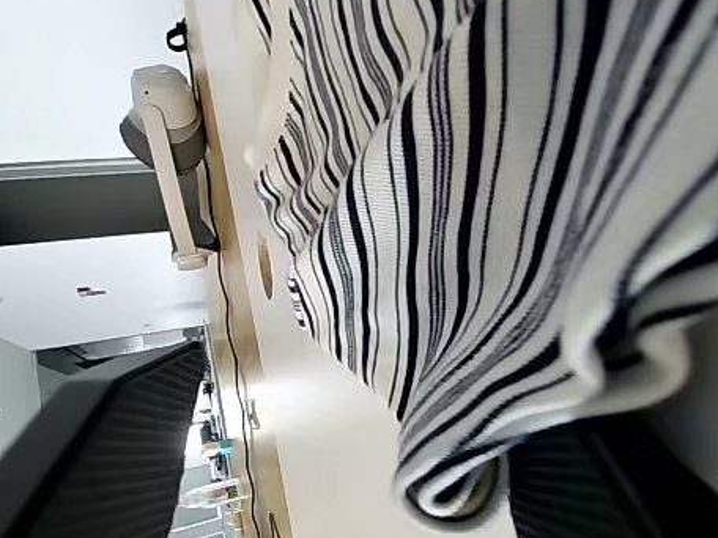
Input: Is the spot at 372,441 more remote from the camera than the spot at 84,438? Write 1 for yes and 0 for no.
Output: 1
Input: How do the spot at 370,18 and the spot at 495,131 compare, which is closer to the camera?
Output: spot at 495,131
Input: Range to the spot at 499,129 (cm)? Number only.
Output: 7.8
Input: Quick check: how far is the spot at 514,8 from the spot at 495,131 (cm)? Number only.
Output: 1.6
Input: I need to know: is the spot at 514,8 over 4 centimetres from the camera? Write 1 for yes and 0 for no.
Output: 1
